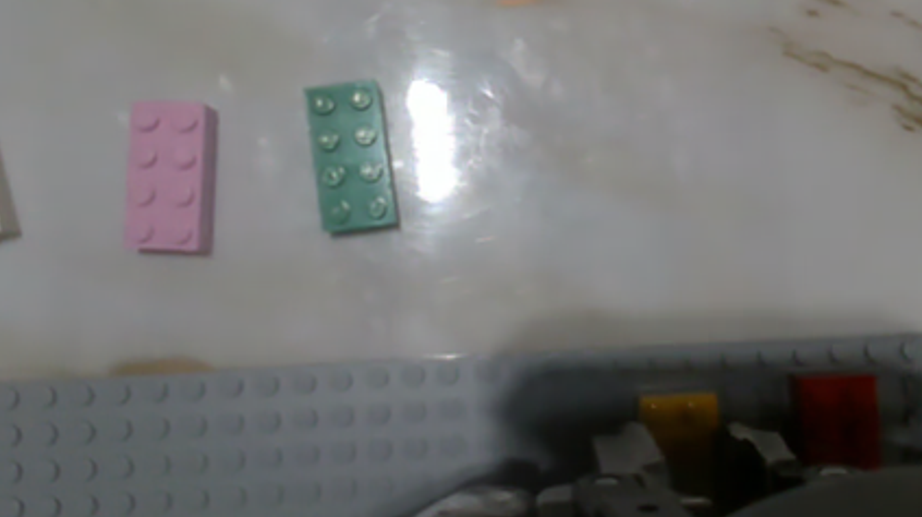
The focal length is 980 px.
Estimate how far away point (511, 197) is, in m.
0.224
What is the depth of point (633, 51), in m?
0.226
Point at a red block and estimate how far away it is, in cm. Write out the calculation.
Position in the image: (835, 400)
Opposite edges: (798, 422), (879, 422)
Span in the image = 879 - 798 = 81 px
Physical span ≈ 1.7 cm
Depth = focal length · physical span / span in the image = 980 · 1.7 / 81 = 20.6 cm
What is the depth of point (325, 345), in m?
0.221
